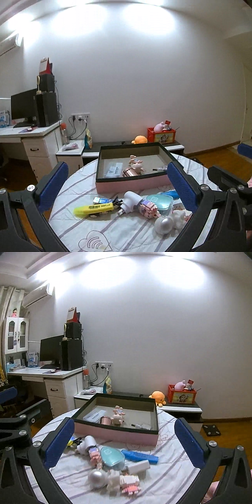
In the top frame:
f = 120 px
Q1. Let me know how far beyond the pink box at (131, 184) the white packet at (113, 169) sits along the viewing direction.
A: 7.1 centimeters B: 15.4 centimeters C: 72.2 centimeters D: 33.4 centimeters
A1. A

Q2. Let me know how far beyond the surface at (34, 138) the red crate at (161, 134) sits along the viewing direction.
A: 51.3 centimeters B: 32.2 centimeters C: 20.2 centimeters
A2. A

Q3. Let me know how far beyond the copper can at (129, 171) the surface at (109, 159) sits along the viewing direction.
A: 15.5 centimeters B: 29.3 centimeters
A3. A

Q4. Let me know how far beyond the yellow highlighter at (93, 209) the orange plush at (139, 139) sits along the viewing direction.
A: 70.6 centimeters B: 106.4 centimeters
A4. B

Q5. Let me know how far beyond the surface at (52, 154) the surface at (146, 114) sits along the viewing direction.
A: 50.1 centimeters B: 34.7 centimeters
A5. A

